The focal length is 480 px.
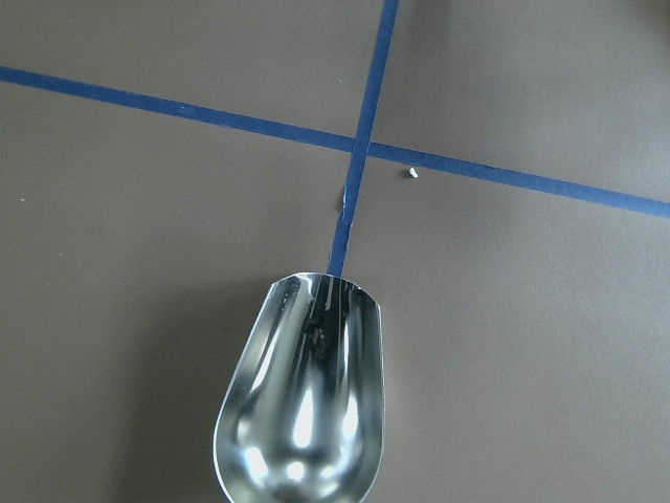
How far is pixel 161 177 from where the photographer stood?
1.070 ft

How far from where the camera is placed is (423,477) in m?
0.318

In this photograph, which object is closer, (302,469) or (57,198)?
(302,469)

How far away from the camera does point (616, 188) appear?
33.0cm

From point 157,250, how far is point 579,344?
28.9 centimetres

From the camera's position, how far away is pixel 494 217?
32.8 centimetres

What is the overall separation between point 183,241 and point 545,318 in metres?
0.248

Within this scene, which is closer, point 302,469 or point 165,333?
point 302,469

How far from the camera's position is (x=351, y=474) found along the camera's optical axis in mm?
289

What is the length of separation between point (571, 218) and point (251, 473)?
26.3 cm

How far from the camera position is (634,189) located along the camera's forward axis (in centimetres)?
33.0

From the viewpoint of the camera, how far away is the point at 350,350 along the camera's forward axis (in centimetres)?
30.5

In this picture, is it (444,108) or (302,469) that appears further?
(444,108)

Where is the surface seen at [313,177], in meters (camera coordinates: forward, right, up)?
(0.328, -0.015, 0.049)

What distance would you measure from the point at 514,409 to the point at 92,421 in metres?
0.278

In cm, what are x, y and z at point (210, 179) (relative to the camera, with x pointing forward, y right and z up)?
(32.7, -8.5, 4.7)

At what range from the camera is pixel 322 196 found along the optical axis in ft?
1.072

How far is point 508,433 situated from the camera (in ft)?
1.050

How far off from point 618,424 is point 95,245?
0.368 meters

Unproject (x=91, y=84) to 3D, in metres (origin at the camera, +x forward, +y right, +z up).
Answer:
(0.329, -0.167, 0.113)

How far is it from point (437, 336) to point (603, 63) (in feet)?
0.728
